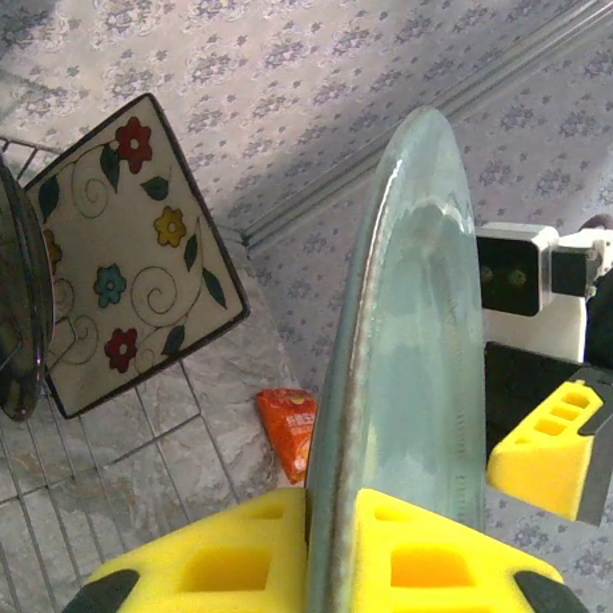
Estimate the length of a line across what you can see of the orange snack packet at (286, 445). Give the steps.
Real size ≈ 12.7 cm
Edges: (286, 389), (286, 476)
Size in the image = 476 - 389 = 87 px
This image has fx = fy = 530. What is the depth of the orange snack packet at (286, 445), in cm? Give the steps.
Distance = focal length * real size / size in the image = 530 * 12.7 / 87 = 77.4 cm
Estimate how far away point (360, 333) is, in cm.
7.4
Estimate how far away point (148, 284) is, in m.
0.441
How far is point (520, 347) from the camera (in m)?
0.276
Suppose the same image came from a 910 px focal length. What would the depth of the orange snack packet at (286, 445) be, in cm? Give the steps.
Distance = focal length * real size / size in the image = 910 * 12.7 / 87 = 132.8 cm
